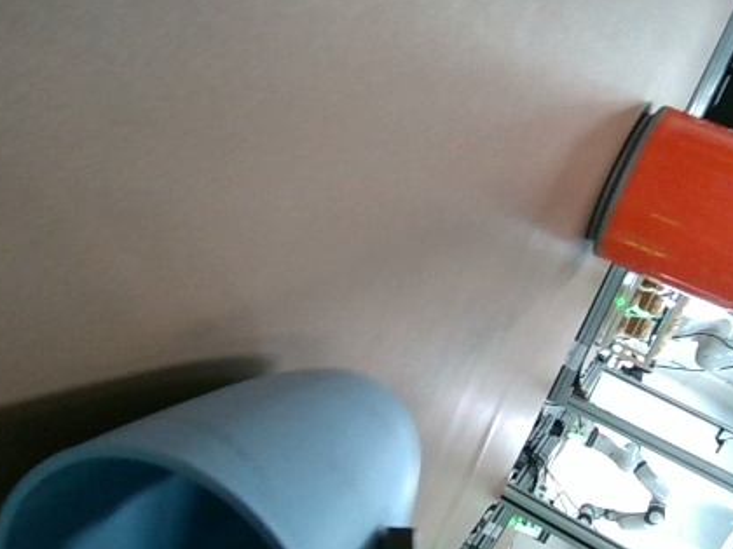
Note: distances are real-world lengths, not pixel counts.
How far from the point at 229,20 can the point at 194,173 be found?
0.03m

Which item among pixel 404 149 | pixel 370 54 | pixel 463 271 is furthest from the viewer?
pixel 463 271

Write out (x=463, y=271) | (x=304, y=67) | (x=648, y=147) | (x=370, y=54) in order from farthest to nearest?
1. (x=648, y=147)
2. (x=463, y=271)
3. (x=370, y=54)
4. (x=304, y=67)

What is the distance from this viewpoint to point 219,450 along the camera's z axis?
129 millimetres

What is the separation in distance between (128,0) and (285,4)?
4.4cm

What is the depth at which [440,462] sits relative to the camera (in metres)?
0.57

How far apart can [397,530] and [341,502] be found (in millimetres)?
21

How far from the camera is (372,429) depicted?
0.563 ft

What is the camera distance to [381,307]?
0.29 metres

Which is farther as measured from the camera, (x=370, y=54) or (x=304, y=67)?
(x=370, y=54)

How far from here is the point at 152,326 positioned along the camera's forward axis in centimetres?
15.8

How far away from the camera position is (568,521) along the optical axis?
139.6 cm

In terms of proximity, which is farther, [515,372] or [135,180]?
[515,372]

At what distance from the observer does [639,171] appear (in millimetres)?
686

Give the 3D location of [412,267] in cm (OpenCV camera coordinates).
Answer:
(2.1, -0.3, 30.0)

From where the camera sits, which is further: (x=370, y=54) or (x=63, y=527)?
(x=370, y=54)

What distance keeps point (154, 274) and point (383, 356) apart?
0.18 meters

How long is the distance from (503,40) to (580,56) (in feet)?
0.45

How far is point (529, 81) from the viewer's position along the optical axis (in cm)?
33.4

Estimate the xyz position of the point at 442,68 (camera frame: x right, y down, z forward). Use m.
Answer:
(0.026, -0.071, 0.240)

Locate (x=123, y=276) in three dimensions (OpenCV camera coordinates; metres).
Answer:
(-0.050, 0.001, 0.143)

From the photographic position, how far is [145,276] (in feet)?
0.49

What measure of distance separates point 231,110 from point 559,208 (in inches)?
17.16
